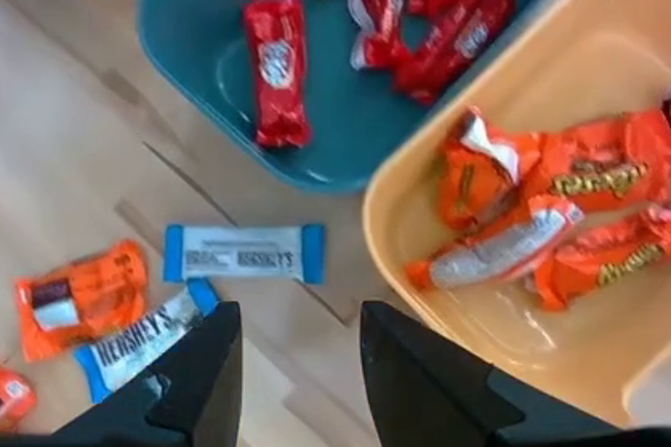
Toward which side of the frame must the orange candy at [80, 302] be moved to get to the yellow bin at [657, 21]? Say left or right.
right
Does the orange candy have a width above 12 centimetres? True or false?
false
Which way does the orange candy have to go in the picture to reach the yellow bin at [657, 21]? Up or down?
up
